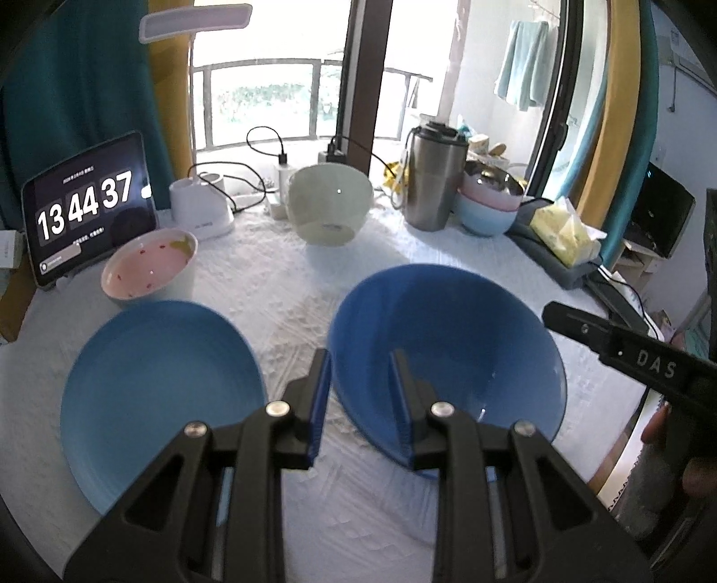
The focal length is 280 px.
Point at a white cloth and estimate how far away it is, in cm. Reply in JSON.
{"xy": [359, 519], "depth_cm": 14.0}
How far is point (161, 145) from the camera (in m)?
0.309
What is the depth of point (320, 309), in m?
0.284
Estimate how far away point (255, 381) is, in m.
0.179
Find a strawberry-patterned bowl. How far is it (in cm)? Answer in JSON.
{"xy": [153, 268], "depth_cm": 26.3}
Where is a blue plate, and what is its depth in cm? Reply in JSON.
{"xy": [165, 365], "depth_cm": 19.1}
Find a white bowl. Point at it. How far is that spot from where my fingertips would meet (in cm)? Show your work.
Where the fingertips would meet: pixel (355, 361), depth ≈ 13.1 cm
White bowl: pixel (330, 201), depth ≈ 30.6 cm
Ahead = object depth − fingertip depth = 30.6 − 13.1 = 17.5 cm
Right of the fingertips ≈ -3.0 cm
Down from the fingertips ≈ -13.7 cm
Straight-line distance = √(ahead² + right² + down²) = √(17.5² + (-3.0)² + (-13.7)²) = 22.4 cm
